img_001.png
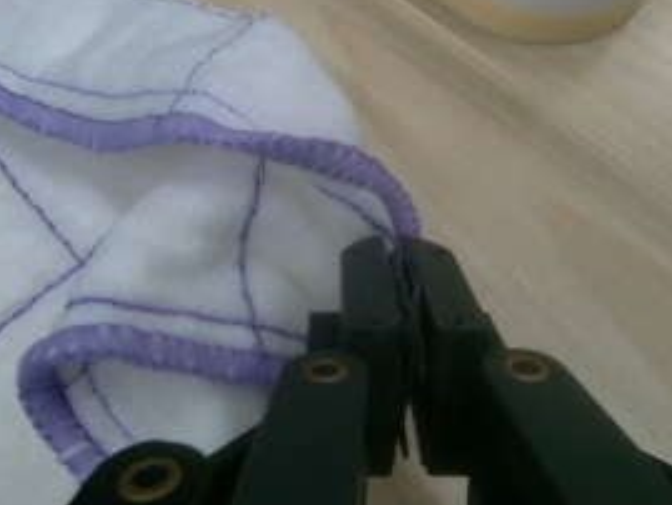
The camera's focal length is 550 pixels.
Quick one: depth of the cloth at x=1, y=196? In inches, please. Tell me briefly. About 4.8 inches from the camera.
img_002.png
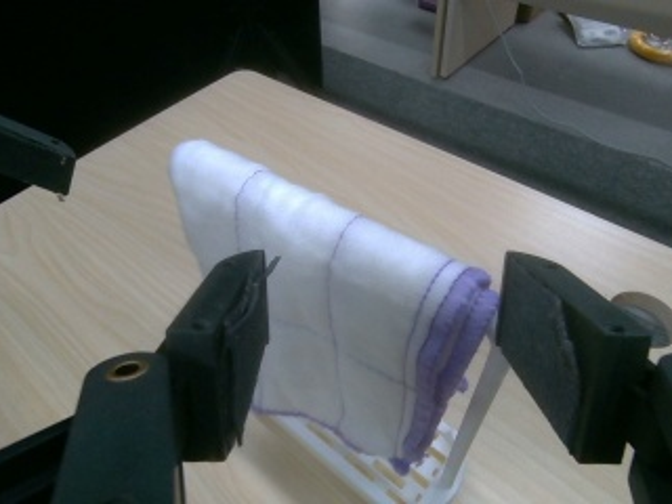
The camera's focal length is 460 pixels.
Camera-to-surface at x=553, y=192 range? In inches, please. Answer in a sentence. That's 50.8 inches.
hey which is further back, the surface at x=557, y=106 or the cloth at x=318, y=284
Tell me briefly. Looks like the surface at x=557, y=106.
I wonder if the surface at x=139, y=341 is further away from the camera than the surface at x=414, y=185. No
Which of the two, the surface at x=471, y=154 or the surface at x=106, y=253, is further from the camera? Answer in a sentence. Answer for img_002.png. The farther one is the surface at x=471, y=154.
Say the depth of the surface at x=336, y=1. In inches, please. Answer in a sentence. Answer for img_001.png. The camera is 6.3 inches from the surface at x=336, y=1.
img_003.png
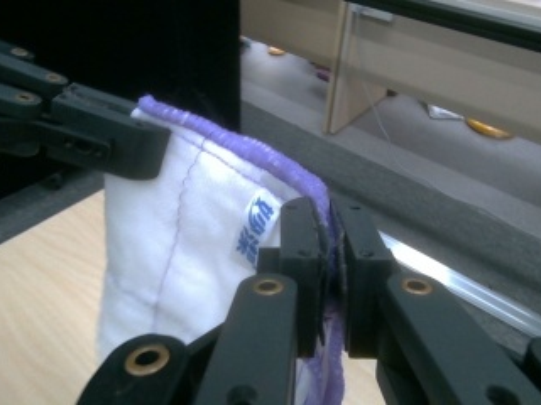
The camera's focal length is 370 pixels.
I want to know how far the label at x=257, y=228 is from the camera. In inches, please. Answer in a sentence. I'd say 4.4 inches.
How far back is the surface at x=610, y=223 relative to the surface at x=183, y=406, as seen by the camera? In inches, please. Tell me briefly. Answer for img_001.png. Something like 1.3 inches.
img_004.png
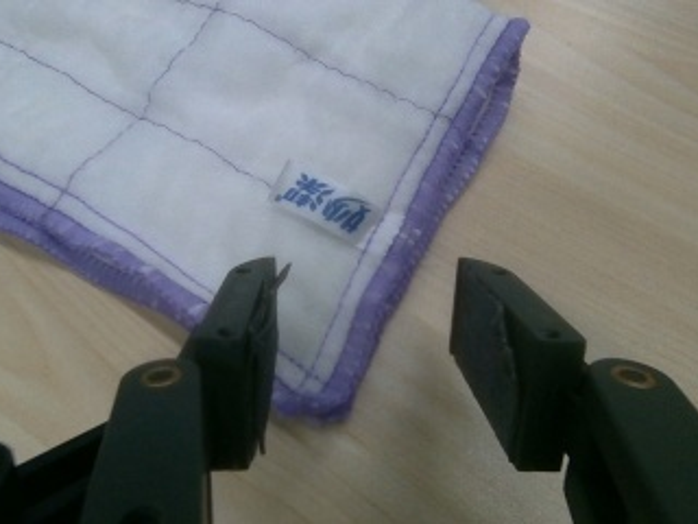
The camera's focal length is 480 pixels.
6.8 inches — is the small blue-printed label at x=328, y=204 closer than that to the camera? Yes
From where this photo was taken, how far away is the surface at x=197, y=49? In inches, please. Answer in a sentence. Its depth is about 6.3 inches.
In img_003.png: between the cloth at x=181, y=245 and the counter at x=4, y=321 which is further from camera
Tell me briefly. Probably the counter.
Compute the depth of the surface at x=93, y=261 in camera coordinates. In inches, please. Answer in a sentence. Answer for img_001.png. The surface at x=93, y=261 sits about 3.9 inches away.
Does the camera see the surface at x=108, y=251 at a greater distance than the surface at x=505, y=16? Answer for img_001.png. No
